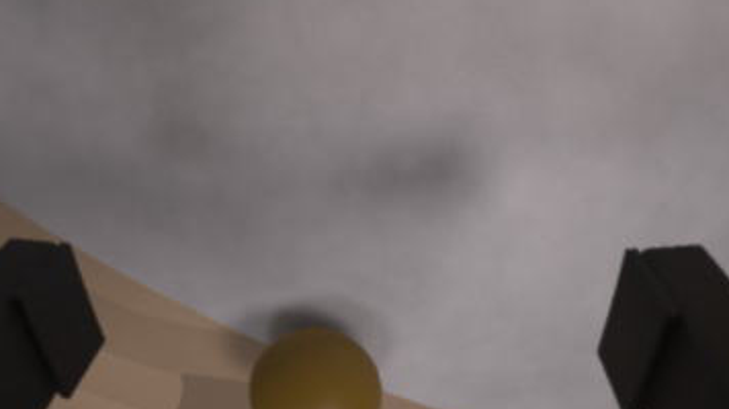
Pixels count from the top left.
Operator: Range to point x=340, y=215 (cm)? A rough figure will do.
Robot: Estimated at 15 cm.
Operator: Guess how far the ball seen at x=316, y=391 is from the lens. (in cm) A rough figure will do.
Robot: Roughly 14 cm from the viewpoint.
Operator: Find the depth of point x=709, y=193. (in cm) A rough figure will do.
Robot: 14 cm, roughly.
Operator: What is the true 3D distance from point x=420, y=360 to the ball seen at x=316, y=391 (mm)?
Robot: ~52 mm
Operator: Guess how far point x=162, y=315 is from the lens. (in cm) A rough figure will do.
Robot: About 18 cm from the camera.
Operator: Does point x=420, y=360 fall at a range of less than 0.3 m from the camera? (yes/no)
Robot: yes
